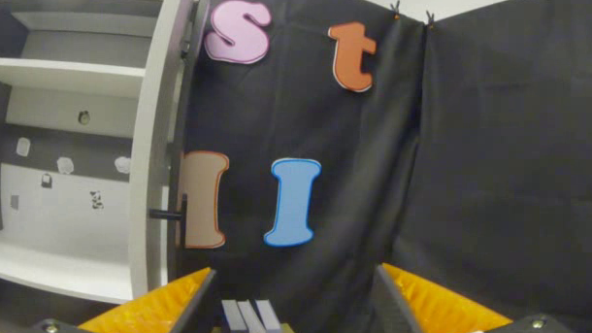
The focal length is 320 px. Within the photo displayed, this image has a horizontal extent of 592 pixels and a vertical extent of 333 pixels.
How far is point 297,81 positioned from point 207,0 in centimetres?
45.5

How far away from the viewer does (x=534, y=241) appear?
61.5 centimetres

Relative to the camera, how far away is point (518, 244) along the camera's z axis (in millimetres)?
654

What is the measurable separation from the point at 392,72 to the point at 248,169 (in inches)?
23.94

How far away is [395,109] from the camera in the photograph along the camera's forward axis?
3.215 ft

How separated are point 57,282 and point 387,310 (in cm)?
61.0

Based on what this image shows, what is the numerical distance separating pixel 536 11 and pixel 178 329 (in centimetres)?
113.4

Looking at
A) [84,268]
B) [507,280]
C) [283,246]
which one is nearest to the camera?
[84,268]

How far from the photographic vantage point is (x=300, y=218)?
92.5 centimetres

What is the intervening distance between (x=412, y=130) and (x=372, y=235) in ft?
1.411

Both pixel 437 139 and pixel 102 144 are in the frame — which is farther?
pixel 437 139

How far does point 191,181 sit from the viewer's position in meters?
0.809

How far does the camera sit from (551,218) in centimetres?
58.6

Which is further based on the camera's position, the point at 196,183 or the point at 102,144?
the point at 196,183

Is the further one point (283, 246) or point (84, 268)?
point (283, 246)

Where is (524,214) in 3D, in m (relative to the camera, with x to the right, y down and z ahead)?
(0.606, 0.157, 0.658)

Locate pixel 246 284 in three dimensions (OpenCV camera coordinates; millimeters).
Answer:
(-152, 417, 890)

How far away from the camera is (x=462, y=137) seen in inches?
34.25

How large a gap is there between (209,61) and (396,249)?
915 millimetres

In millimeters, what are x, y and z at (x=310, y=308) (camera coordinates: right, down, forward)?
(49, 548, 957)

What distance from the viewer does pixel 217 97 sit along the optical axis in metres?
0.811

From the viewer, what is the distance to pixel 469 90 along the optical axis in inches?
34.02

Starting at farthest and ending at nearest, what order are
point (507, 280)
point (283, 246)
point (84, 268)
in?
point (283, 246)
point (507, 280)
point (84, 268)
